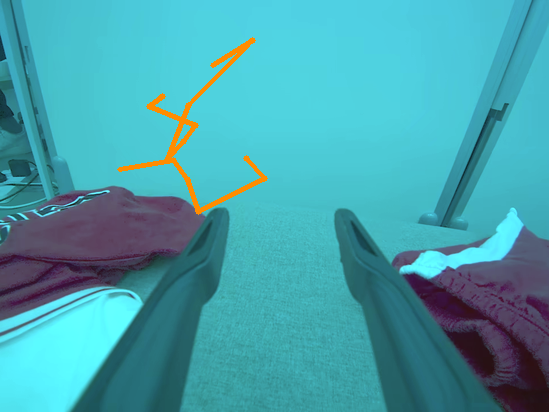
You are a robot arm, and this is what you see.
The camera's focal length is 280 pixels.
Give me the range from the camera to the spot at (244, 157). 25.6 inches
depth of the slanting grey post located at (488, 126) 20.9 inches
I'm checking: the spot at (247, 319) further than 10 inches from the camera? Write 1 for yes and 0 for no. 0
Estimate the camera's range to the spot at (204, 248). 3.4 inches
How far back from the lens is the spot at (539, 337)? 5.3 inches
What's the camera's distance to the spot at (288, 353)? 7.4 inches
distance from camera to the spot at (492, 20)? 17.4 inches
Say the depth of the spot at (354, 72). 20.6 inches
